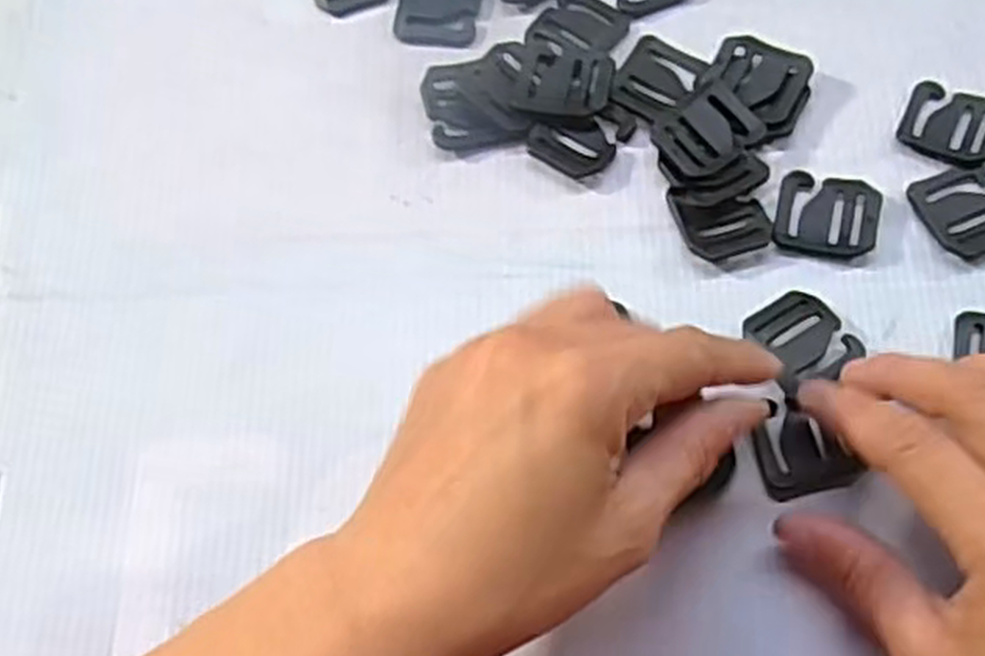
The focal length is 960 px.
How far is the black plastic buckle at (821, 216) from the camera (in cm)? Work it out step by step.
Opposite edges: (775, 209), (879, 225)
Physical size: about 3.6 cm
Size in the image = sqrt((879 - 775)^2 + (225 - 209)^2) = 105 px
Distance = focal length * physical size / size in the image = 960 * 3.6 / 105 = 32.9 cm
